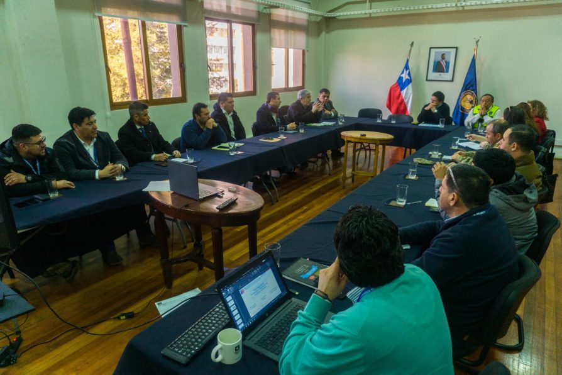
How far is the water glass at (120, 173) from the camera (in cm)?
289.1
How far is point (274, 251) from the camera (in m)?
1.579
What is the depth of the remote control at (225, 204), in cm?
219.9
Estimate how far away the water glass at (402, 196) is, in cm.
235.4
